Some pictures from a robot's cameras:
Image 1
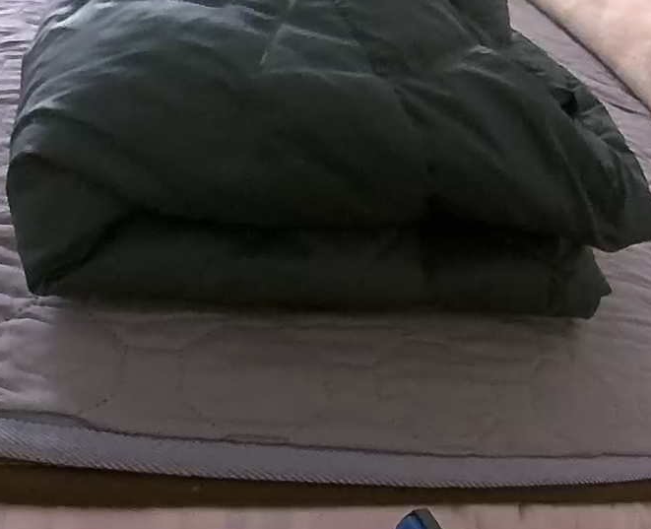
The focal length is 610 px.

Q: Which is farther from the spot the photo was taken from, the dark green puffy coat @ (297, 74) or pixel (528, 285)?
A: My answer is pixel (528, 285).
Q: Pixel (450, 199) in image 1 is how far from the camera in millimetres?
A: Close to 216 mm.
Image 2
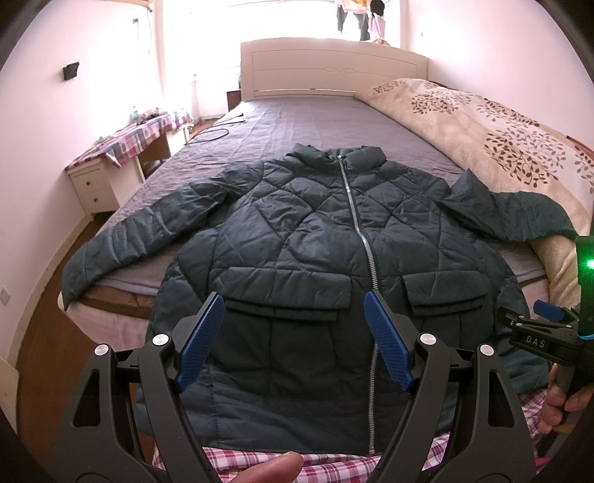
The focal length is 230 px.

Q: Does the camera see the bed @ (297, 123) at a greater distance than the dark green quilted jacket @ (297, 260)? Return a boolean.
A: True
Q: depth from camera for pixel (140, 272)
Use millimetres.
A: I'd estimate 300 mm.
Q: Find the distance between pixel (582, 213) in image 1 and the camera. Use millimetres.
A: I'd say 228 mm.
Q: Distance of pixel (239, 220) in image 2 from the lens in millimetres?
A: Looks like 345 mm.
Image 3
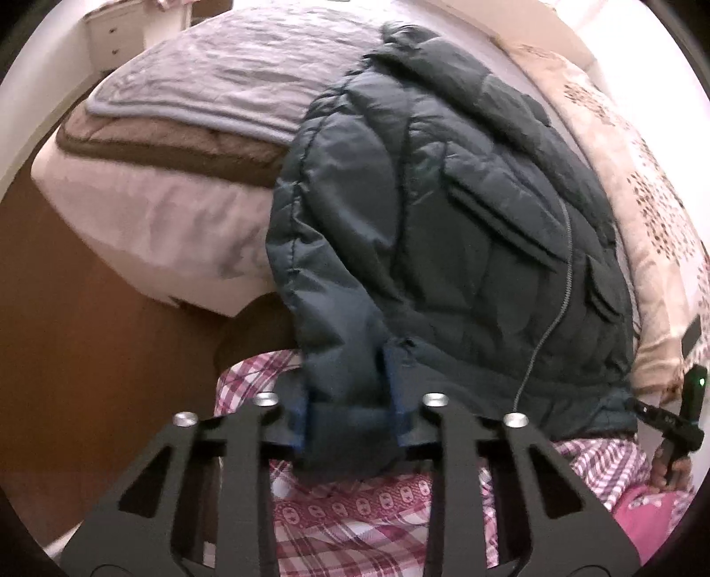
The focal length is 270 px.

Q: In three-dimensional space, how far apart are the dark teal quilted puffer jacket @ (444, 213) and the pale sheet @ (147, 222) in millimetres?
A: Roughly 224 mm.
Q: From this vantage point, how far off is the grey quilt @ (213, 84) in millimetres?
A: 168 mm.
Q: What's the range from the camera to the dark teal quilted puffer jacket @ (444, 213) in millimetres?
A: Approximately 160 mm.
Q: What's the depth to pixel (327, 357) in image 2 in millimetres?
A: About 221 mm from the camera.
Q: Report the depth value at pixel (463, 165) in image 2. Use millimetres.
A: Around 584 mm.
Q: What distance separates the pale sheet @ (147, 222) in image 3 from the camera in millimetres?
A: Looks like 170 mm.
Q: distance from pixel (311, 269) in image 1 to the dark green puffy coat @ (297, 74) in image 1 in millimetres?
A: Looks like 72 mm.
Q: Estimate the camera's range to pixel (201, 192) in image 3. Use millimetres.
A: It's 162 mm away.
